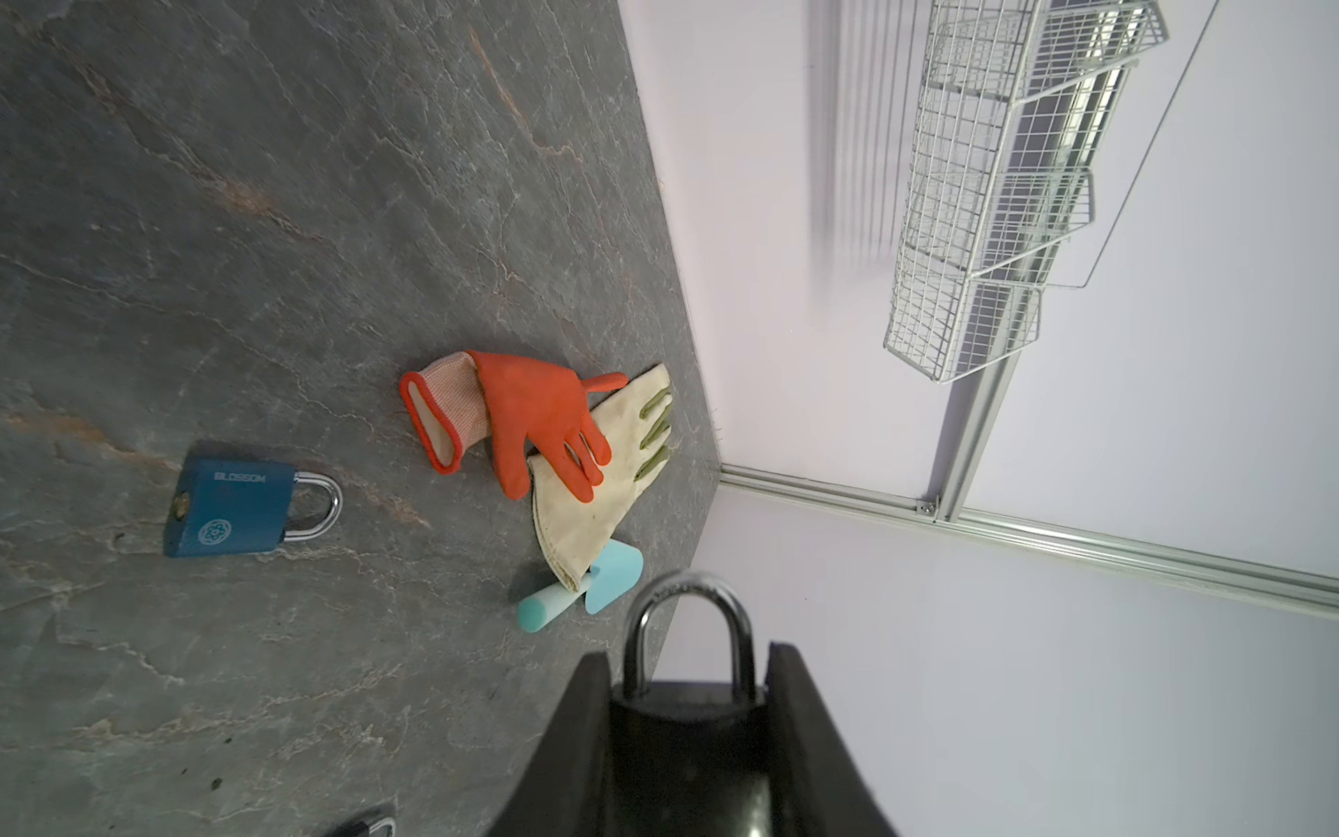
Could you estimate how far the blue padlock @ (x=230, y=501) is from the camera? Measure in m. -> 0.194
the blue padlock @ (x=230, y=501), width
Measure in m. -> 0.037
